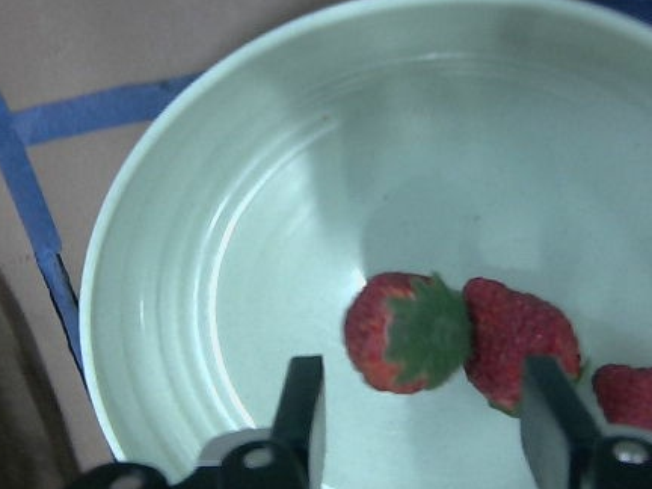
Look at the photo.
What vertical correction in the tool frame aligns the tool tip with the strawberry at (408,325) (cm)?
A correction of 0.9 centimetres up.
Along the approach direction, how far is the strawberry at (408,325) past the fingertips (cm)?
Looks like 2.1 centimetres.
Fingertips to the plate at (524,138): how far (cm)?
The gap is 6.9 centimetres.
Is the strawberry at (408,325) left or right of the gripper, and by how much (cm)?
0.3 centimetres left, more or less.
